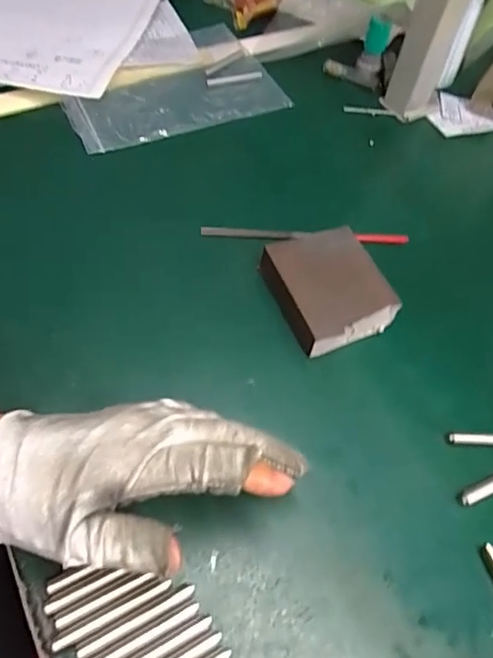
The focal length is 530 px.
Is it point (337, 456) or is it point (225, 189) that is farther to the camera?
point (225, 189)

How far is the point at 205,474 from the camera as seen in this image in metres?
0.231

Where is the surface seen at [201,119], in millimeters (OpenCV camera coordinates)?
(-42, -194, 477)

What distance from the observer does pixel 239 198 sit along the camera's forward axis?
45.5 centimetres

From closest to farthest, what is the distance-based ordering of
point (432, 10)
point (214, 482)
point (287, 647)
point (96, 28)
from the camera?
point (214, 482) → point (287, 647) → point (432, 10) → point (96, 28)

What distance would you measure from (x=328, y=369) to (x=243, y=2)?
0.481m

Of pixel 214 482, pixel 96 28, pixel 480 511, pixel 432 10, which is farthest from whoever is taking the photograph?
pixel 96 28

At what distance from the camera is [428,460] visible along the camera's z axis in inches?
12.78

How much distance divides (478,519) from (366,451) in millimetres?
69

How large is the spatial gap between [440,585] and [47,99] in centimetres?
47.6

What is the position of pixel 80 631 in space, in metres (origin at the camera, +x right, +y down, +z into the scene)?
(-0.077, 0.139, 0.250)

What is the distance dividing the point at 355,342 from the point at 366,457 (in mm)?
79

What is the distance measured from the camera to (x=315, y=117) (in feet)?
1.646

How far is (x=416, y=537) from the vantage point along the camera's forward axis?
302 millimetres

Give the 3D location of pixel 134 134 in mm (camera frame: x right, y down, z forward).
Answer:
(-97, -168, 443)

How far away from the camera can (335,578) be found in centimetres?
28.5

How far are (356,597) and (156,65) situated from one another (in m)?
0.485

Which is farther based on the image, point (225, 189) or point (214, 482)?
point (225, 189)

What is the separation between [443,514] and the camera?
0.309 meters

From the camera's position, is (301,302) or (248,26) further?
(248,26)

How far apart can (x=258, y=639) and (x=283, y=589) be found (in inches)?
1.00

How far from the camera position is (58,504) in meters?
0.222

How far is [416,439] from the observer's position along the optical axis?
330mm
